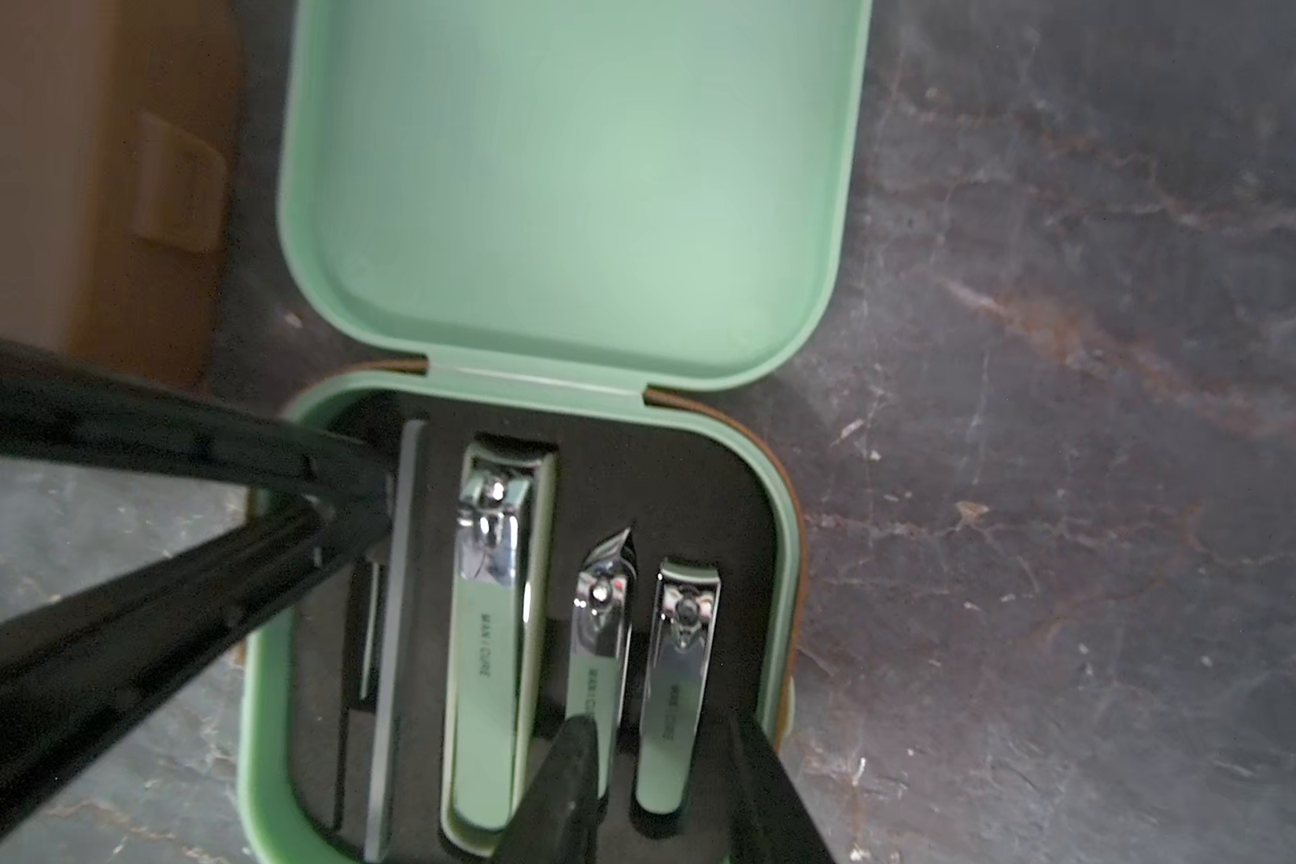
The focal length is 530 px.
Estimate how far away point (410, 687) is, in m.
0.12
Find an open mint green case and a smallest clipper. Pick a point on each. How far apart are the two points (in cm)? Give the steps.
Open mint green case: pixel (544, 204), depth ≈ 11.5 cm
Smallest clipper: pixel (677, 680), depth ≈ 11.8 cm
Offset in the image plane ≈ 10.2 cm
Depth offset = 11.8 - 11.5 = 0.3 cm
Straight-line distance = √(offset in the image plane² + depth offset²) = √(10.2² + 0.3²) = 10.2 cm
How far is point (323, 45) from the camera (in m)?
0.12
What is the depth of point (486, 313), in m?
0.12
